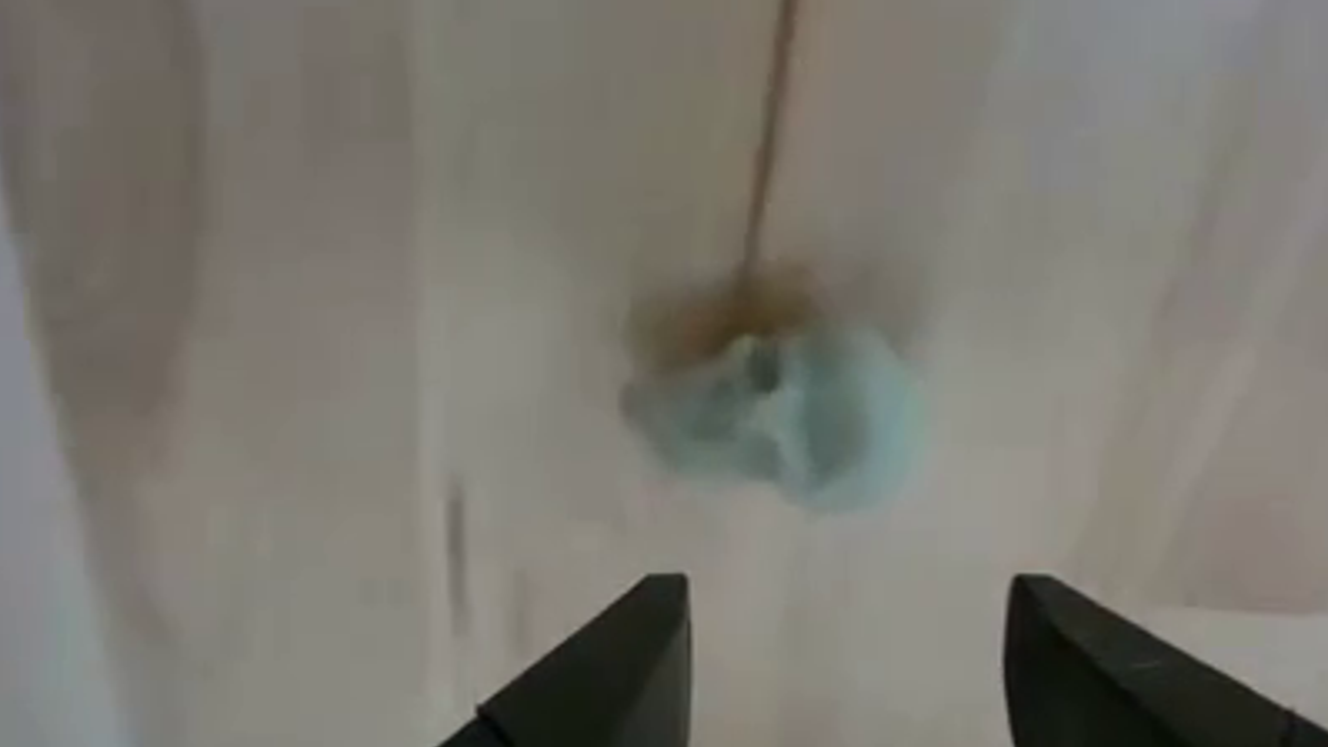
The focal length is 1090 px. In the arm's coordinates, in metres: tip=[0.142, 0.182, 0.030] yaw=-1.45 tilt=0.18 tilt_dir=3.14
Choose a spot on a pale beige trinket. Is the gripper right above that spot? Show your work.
Pale beige trinket: at (785, 415)
Spot straight below the gripper: (858, 512)
Error right in the picture ~ -0.009 m
Error up in the picture ~ 0.014 m
Picture right, in the arm's axes = (cos(yaw), sin(yaw)) = (cos(-1.45), sin(-1.45)) = (0.121, -0.993)
Picture up, in the arm's axes = (-sin(yaw), cos(yaw)) = (0.993, 0.121)
Move = error right * picture right + error up * picture up = -0.009 * (0.121, -0.993) + 0.014 * (0.993, 0.121) = (0.013, 0.011) m
New position = tip + move = (0.142, 0.182) + (0.013, 0.011) = (0.155, 0.193) m
Length of the move = sqrt(0.013**2 + 0.011**2) = 0.017 m
Lined up (within 0.02 m)? 0.017 < 0.02, so yes
